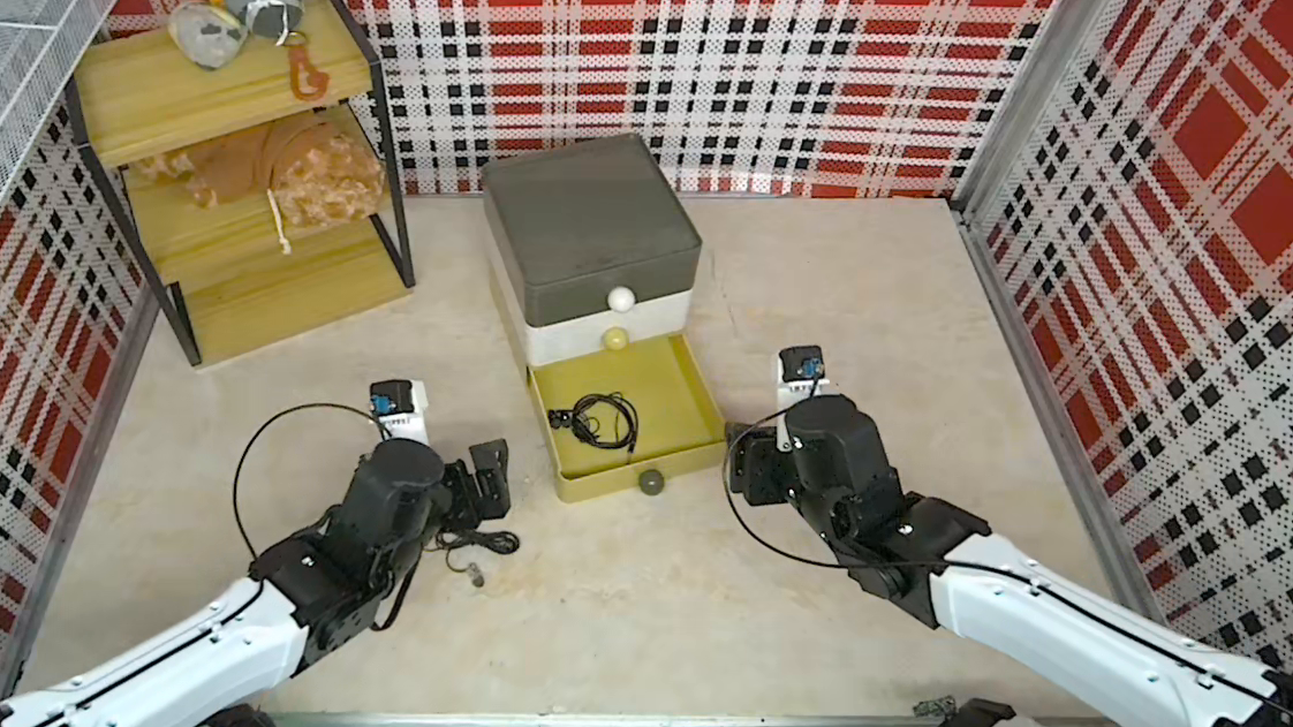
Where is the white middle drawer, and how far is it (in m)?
(667, 317), 0.969 m
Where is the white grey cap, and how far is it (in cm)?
(210, 33), 84.8 cm
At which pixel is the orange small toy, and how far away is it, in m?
(309, 83), 0.872 m
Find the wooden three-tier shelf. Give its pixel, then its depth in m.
(256, 198), 0.967 m
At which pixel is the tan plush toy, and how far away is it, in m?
(320, 169), 0.900 m
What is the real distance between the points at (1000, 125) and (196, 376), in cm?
111.7
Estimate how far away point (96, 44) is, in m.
0.879
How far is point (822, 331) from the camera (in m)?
1.090
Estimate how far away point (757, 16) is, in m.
1.061
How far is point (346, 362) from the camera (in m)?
1.077
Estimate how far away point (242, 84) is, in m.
0.874
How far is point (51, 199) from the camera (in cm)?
98.7
